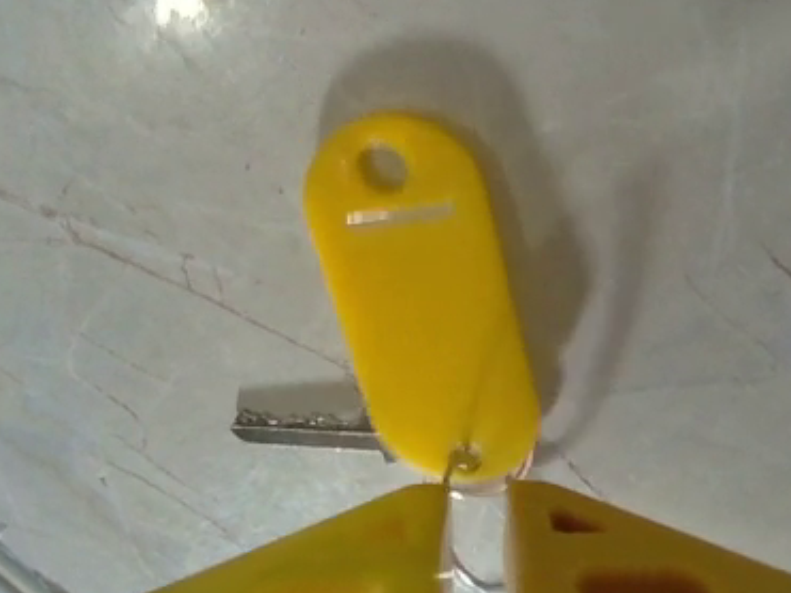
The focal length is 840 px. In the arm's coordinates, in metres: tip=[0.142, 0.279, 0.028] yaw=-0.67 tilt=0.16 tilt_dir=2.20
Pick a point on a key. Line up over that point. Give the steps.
Key: pixel (421, 308)
Spot straight below the gripper: (490, 458)
Gap right in the image ≈ -0.008 m
Gap up in the image ≈ 0.020 m
Image right, in the arm's axes = (cos(yaw), sin(yaw)) = (cos(-0.67), sin(-0.67)) = (0.784, -0.621)
Image up, in the arm's axes = (-sin(yaw), cos(yaw)) = (0.621, 0.784)
Move = gap right * image right + gap up * image up = -0.008 * (0.784, -0.621) + 0.020 * (0.621, 0.784) = (0.006, 0.021) m
New position = tip + move = (0.142, 0.279) + (0.006, 0.021) = (0.148, 0.300) m
Length of the move = sqrt(0.006^2 + 0.021^2) = 0.022 m
Lined up before the move (within 0.02 m)? 0.022 >= 0.02, so no
